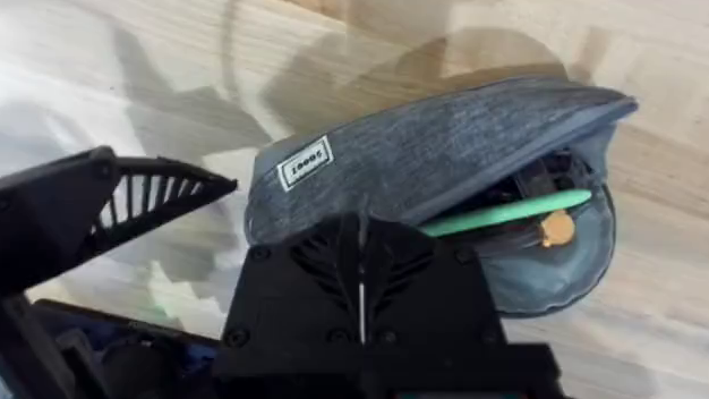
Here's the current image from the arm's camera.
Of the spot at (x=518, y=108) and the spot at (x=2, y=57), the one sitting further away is the spot at (x=2, y=57).
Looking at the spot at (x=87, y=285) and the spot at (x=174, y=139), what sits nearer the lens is the spot at (x=174, y=139).
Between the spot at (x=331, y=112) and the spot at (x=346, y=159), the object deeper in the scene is the spot at (x=331, y=112).
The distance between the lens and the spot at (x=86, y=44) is twenty-six centimetres.
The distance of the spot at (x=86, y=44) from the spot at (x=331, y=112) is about sixteen centimetres.
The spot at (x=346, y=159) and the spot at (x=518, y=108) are nine centimetres apart.
